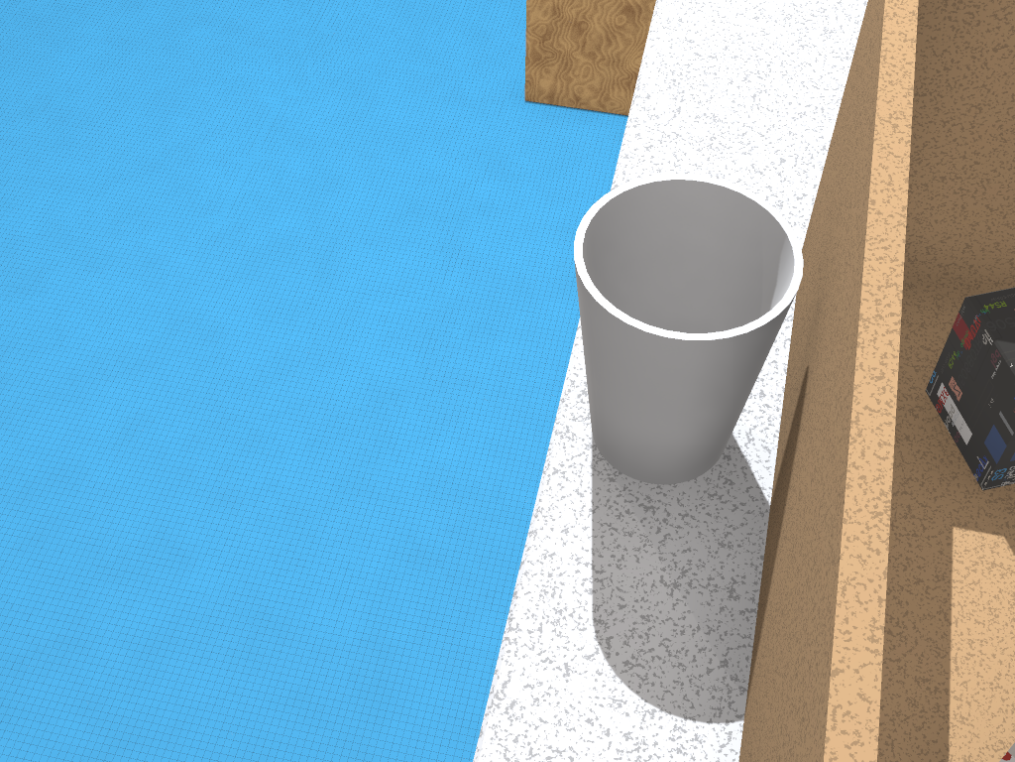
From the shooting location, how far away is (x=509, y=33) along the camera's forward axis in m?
2.149

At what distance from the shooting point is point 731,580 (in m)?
0.472

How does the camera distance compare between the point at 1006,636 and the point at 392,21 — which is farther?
the point at 392,21

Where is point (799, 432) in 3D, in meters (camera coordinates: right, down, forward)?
(0.098, 0.017, 0.430)

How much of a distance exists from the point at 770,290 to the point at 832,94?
22.7cm

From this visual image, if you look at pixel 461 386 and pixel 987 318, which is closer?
pixel 987 318

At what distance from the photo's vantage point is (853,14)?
68.2 cm

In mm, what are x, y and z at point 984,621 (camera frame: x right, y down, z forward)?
(171, 86, 459)

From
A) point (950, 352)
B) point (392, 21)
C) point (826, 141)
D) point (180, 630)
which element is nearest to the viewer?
point (950, 352)

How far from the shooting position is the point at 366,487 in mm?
1590

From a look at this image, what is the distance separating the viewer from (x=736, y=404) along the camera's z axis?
1.514 feet

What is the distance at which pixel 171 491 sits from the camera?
1.586 metres

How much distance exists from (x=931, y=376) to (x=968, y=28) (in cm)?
14.2

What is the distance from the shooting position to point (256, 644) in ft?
4.787

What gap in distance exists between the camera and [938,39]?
465 millimetres

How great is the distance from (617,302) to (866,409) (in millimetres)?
189

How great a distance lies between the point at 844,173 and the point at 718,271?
6.2 centimetres

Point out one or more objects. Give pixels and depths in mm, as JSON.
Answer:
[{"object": "cup", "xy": [681, 284], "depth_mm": 491}]
